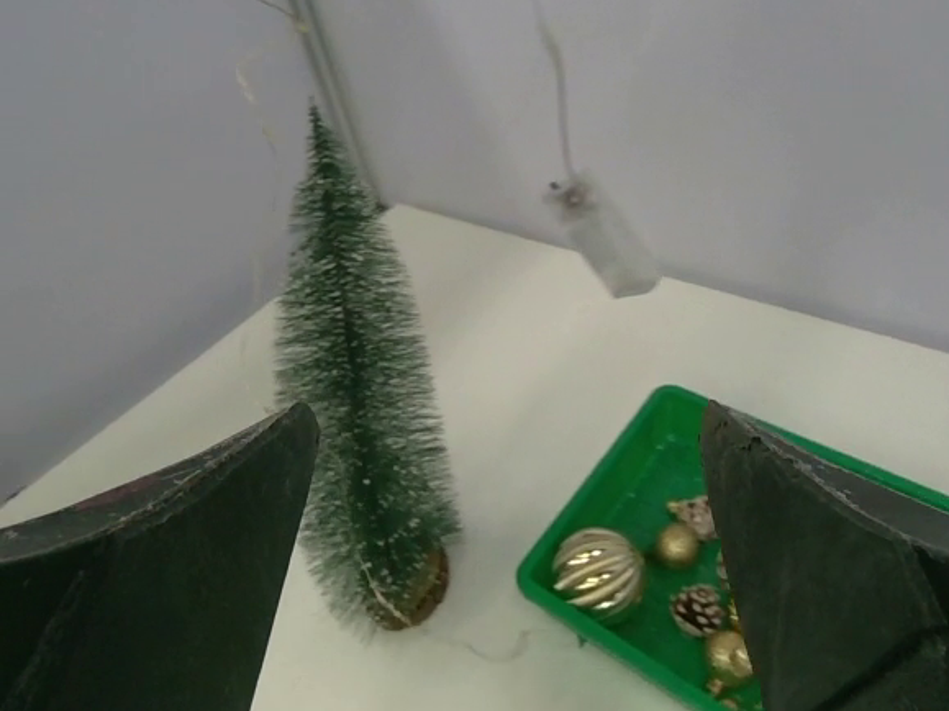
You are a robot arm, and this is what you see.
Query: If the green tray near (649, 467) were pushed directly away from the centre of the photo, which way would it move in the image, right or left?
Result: Right.
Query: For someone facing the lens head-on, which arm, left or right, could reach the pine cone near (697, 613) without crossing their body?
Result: Left.
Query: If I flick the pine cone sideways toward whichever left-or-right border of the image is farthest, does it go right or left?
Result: Left.
